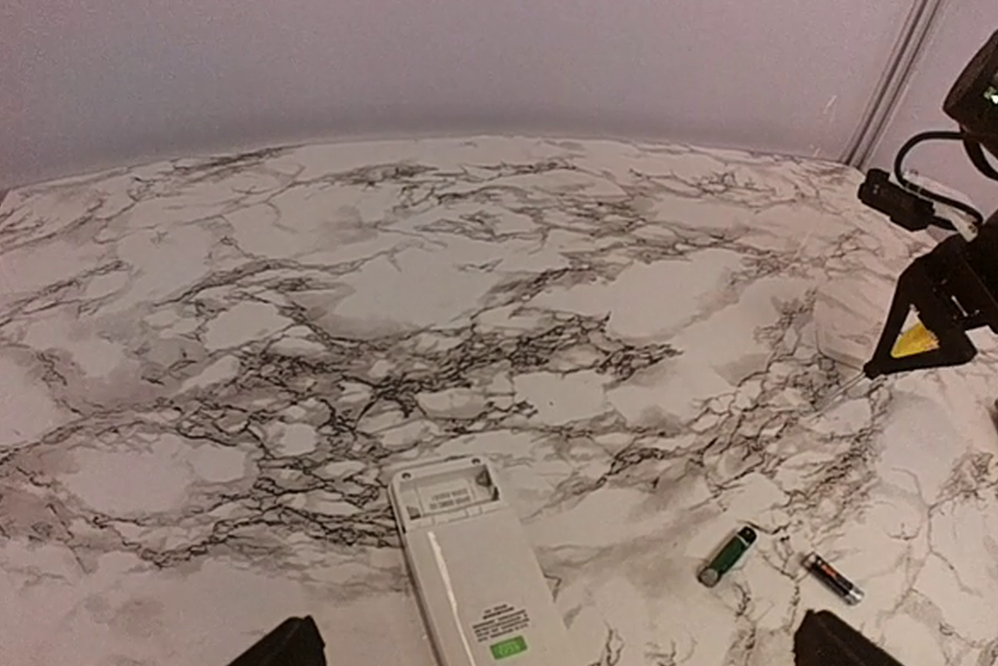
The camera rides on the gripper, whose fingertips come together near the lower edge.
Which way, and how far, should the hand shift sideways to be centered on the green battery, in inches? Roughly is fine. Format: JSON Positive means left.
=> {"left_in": -4}
